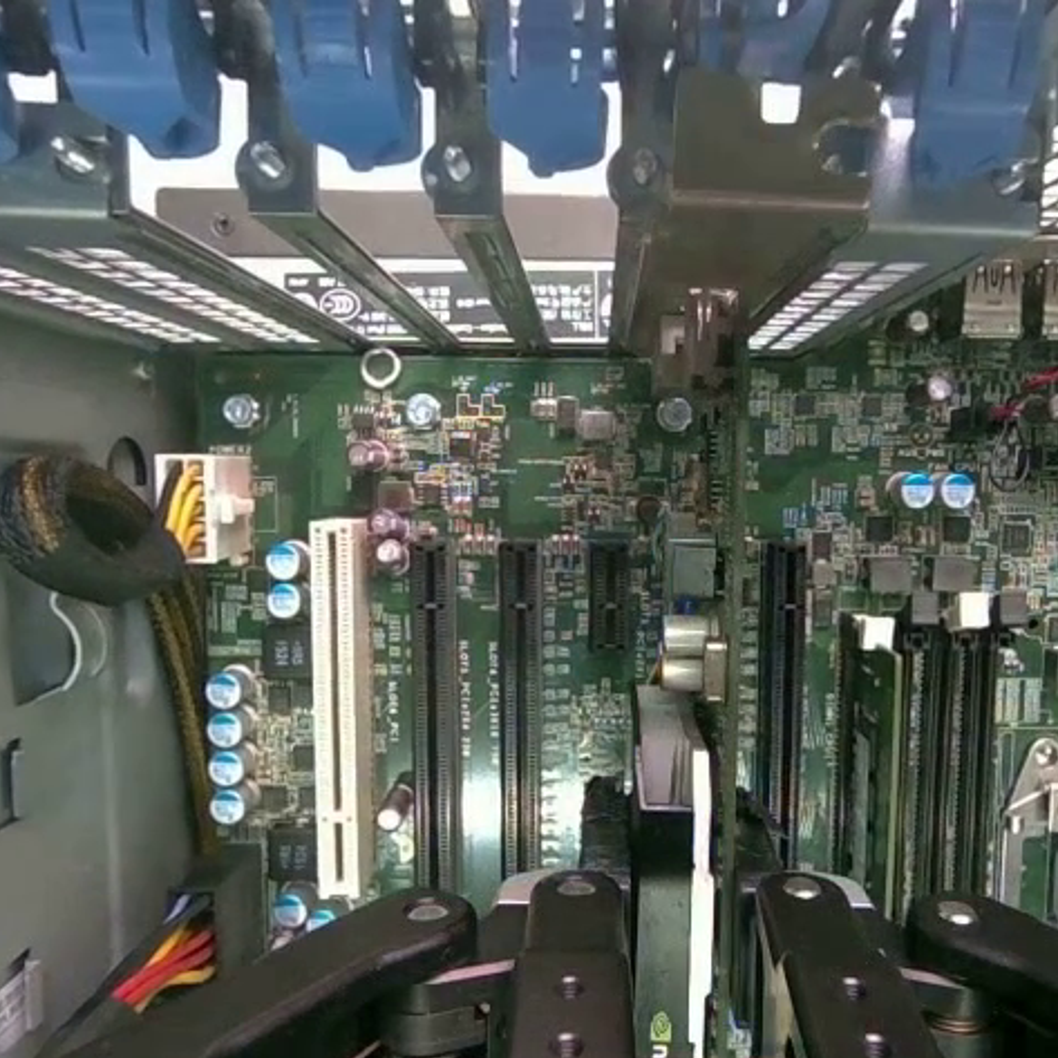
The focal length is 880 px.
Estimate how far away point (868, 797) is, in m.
0.209
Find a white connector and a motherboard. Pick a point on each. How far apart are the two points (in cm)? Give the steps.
White connector: pixel (343, 654), depth ~ 19.7 cm
Motherboard: pixel (1032, 672), depth ~ 21.5 cm
Offset in the image plane ~ 16.3 cm
Depth offset = 21.5 - 19.7 = 1.8 cm
Straight-line distance = sqrt(offset in the image plane**2 + depth offset**2) = sqrt(16.3**2 + 1.8**2) = 16.4 cm
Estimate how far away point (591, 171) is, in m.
0.097
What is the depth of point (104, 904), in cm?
17.8
